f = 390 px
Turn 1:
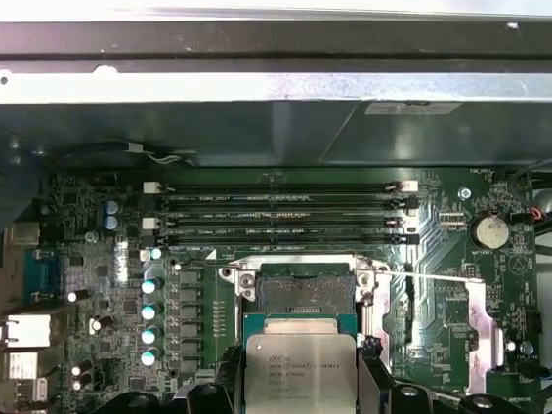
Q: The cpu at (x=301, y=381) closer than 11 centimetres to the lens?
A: no
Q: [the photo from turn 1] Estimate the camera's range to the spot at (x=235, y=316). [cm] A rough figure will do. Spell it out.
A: twenty-three centimetres
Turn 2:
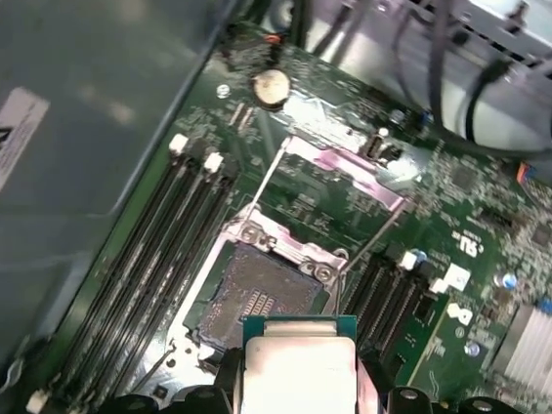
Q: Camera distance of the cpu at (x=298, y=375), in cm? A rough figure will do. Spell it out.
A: fifteen centimetres
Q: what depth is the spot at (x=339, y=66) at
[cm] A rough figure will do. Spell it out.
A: twenty-four centimetres
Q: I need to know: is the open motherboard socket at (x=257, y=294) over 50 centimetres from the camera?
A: no
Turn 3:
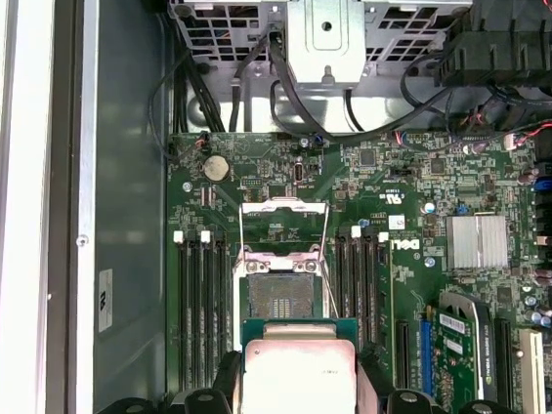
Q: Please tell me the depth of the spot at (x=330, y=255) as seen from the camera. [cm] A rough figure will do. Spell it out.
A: thirty-one centimetres
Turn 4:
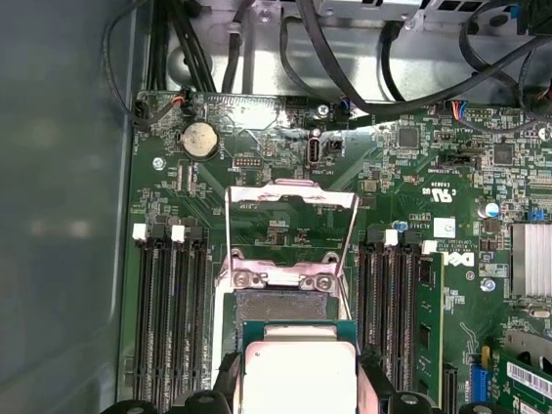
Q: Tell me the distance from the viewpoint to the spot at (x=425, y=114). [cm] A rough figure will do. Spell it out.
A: twenty-three centimetres
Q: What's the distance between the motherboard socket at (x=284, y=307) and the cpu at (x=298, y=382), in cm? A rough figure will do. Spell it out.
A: seven centimetres
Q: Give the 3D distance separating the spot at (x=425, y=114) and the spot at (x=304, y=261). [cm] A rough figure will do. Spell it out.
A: twelve centimetres
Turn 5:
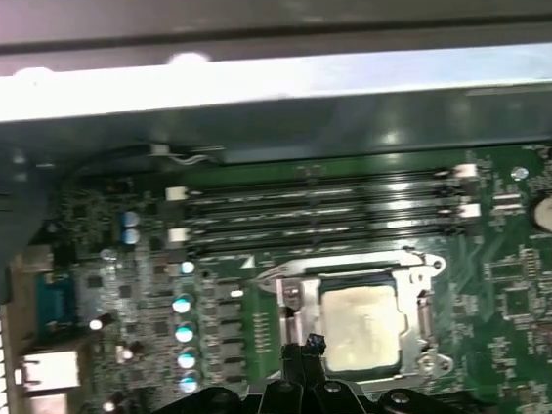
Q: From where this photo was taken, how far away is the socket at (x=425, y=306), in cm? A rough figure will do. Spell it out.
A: twenty-one centimetres
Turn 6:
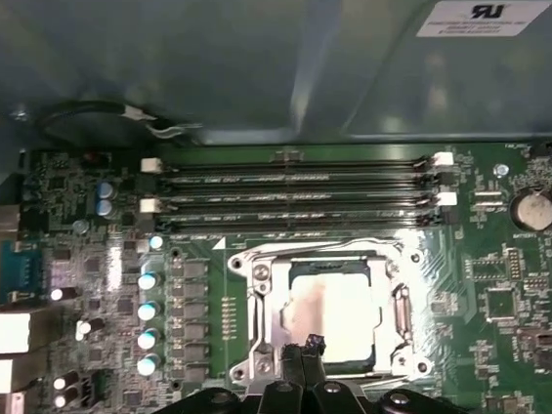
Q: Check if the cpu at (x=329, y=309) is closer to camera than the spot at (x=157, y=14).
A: no
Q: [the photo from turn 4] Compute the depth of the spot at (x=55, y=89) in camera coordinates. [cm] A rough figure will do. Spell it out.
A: fifteen centimetres
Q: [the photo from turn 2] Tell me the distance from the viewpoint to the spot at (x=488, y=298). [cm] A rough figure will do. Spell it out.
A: twenty-two centimetres
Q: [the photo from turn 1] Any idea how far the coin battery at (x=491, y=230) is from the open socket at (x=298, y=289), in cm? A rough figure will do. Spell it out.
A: twelve centimetres
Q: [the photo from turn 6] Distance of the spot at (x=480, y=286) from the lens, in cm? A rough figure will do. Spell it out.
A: twenty-one centimetres
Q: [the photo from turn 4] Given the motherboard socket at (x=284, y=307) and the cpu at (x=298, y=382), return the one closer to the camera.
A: the cpu
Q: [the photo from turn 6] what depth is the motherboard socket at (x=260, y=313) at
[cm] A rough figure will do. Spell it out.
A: twenty centimetres
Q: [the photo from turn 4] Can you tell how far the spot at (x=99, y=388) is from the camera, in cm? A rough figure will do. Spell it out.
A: twenty-one centimetres
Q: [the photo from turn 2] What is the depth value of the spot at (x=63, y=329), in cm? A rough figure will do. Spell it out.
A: twenty-one centimetres
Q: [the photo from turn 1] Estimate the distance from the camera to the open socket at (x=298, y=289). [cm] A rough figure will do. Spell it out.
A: twenty-three centimetres
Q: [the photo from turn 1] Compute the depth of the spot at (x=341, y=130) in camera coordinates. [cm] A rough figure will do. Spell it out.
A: sixteen centimetres
